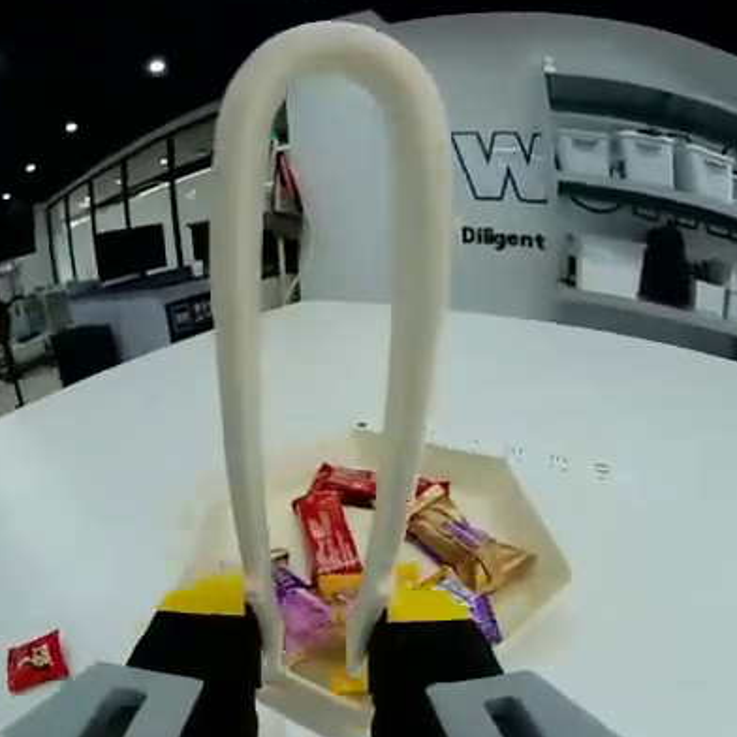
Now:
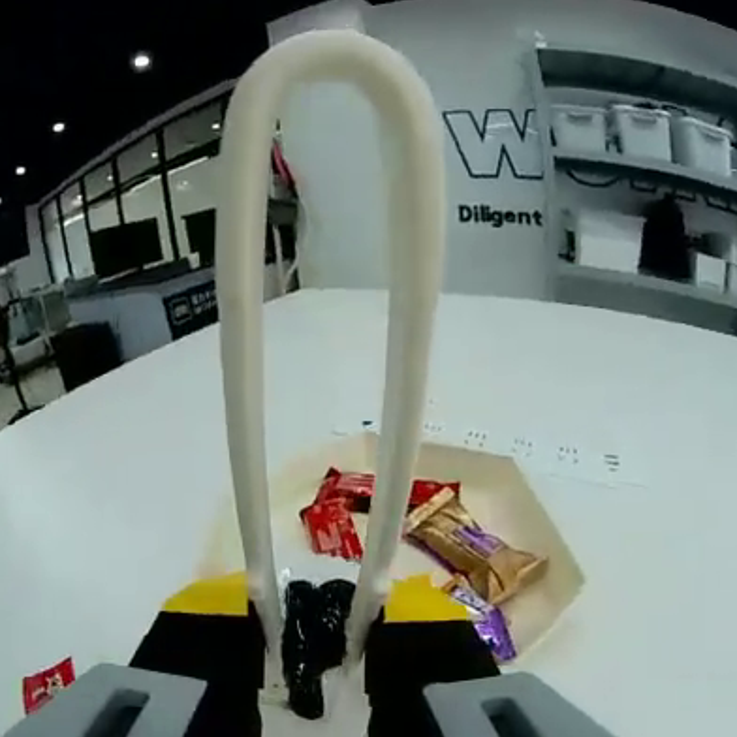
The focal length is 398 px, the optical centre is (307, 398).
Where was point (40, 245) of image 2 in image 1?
[46, 244]
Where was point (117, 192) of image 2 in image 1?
[125, 197]
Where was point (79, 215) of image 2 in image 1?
[86, 217]
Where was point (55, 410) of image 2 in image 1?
[52, 402]
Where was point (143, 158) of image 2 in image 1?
[152, 164]
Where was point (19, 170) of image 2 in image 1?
[30, 167]
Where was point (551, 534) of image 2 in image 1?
[540, 532]
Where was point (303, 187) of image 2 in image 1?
[308, 199]
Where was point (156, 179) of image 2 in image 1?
[164, 186]
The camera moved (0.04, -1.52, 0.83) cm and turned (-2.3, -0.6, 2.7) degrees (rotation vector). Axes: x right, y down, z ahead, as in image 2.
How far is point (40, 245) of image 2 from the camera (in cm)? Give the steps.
Same point in image 1: (46, 244)
Lens distortion: too large to triangulate
Estimated depth: about 458.1 cm
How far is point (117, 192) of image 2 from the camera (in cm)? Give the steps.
Same point in image 1: (125, 197)
Lens distortion: too large to triangulate
Estimated depth: about 404.8 cm
